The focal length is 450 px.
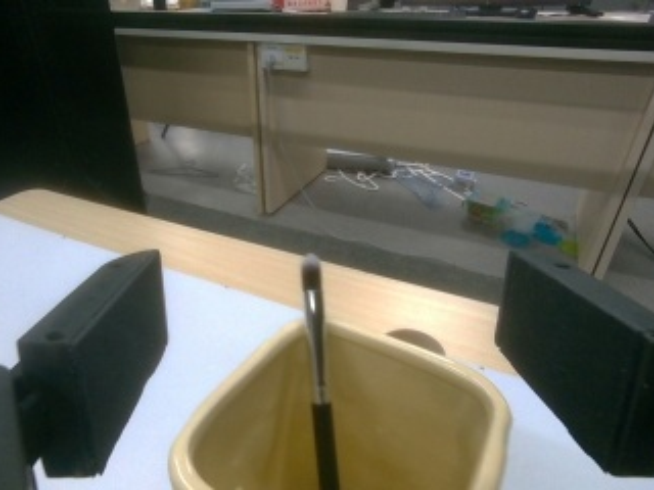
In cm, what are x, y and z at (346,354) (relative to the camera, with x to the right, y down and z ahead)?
(0.7, 4.2, 17.1)

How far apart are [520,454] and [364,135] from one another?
4.312ft

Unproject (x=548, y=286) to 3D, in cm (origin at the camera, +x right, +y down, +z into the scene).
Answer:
(4.2, 0.8, 8.8)

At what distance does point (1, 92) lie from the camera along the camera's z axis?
0.918 metres

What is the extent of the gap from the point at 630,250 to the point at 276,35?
1.425 metres

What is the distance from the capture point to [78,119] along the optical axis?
1.122 m

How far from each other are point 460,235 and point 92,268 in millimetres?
1493

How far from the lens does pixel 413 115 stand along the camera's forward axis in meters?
1.388

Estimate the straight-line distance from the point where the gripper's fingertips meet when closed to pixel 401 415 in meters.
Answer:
0.087

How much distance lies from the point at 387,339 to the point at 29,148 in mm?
1152

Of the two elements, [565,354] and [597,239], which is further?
[597,239]

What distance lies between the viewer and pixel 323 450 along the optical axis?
0.523ft

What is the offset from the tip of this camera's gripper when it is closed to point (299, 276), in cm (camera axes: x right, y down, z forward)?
(-2.5, 2.2, 28.9)

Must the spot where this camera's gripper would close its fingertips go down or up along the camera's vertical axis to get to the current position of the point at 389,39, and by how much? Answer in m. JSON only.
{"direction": "up", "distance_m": 0.439}

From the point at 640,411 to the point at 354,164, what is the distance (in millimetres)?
2111

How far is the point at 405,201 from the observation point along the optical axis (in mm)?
1923

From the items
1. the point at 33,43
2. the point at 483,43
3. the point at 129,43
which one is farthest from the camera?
the point at 129,43

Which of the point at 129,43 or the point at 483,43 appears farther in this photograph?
the point at 129,43

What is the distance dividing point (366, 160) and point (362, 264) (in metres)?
0.775

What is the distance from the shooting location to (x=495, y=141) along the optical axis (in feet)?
4.449

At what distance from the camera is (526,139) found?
1321 millimetres

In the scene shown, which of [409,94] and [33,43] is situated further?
[409,94]

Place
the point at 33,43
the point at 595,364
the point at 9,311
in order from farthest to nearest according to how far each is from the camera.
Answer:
1. the point at 33,43
2. the point at 9,311
3. the point at 595,364

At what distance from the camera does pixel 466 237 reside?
5.533ft

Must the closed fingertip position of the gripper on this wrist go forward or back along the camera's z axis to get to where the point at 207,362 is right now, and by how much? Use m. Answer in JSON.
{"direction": "forward", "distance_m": 0.179}

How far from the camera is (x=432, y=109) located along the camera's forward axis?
1361mm

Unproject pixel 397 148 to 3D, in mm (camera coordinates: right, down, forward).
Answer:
(227, -316, 1468)
